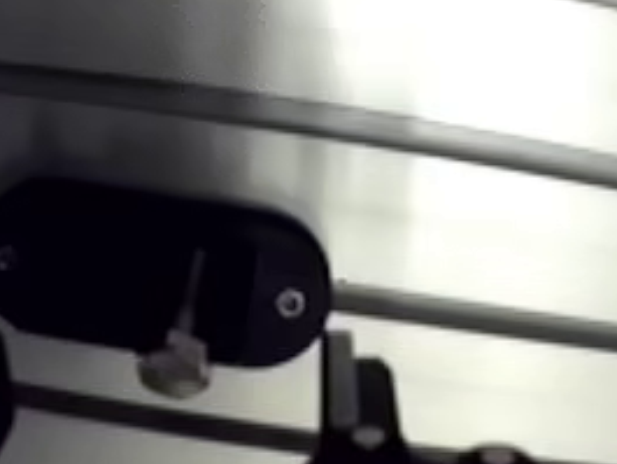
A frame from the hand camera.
1. depth from camera for the spot at pixel (15, 171)
Roughly 24.5 cm from the viewpoint.
2. In three-dimensional space, how far apart are the spot at pixel (15, 171) and the spot at pixel (320, 106)?
It's about 8.8 cm.
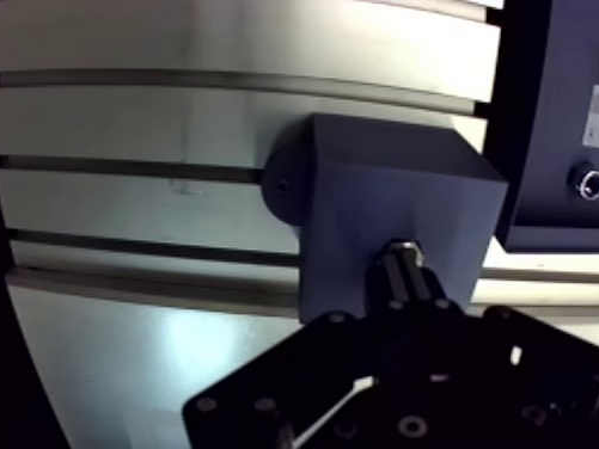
3. depth from camera for the spot at pixel (166, 257)
Roughly 26.2 cm from the viewpoint.
4. In three-dimensional space, how far apart are the spot at pixel (8, 245) and the spot at pixel (283, 313)?
It's about 18.6 cm.
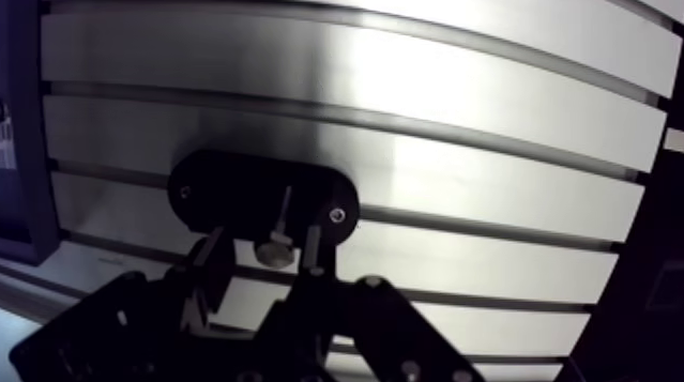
5. depth from camera for the spot at pixel (560, 275)
Roughly 23.4 cm from the viewpoint.
6. In three-dimensional space, how far apart are the spot at pixel (422, 85) and the spot at pixel (622, 49)?
It's about 12.3 cm.
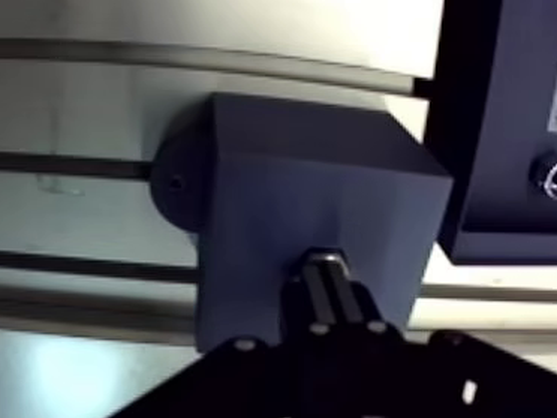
7. depth from camera for the spot at pixel (166, 259)
Roughly 25.6 cm from the viewpoint.
8. In three-dimensional space, how far apart are the spot at pixel (295, 80) and the spot at pixel (166, 259)?
It's about 9.8 cm.
